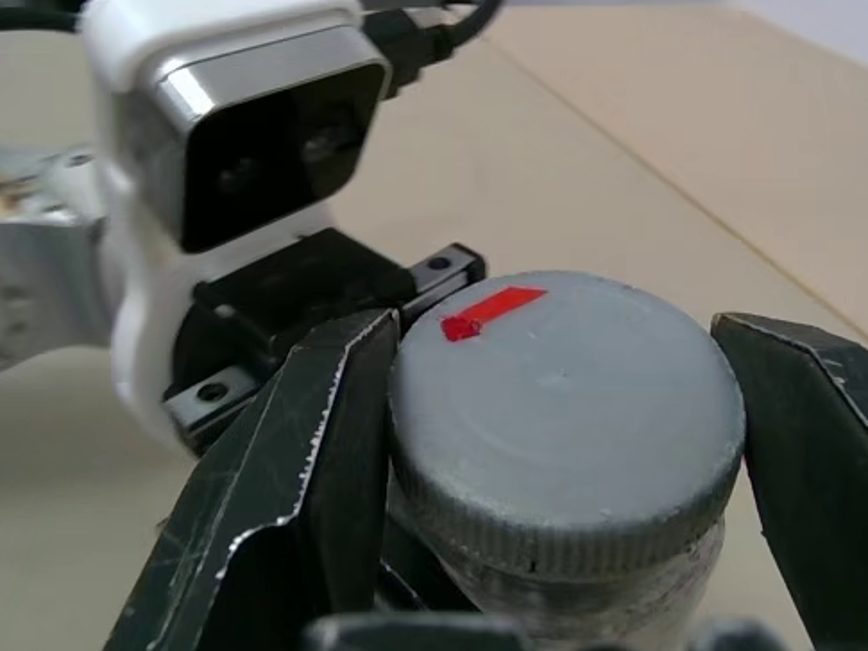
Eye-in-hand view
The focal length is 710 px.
### How wide is the lid, so I know how far to open the claw? (Unit: meters) Round it. Answer in a sentence.
In reality, the lid is 0.04 metres wide.

### Checking: how far is the lid from my camera right now? (Unit: meters) Round it. Answer in a sentence.
The range from the camera to the lid is 0.09 metres.

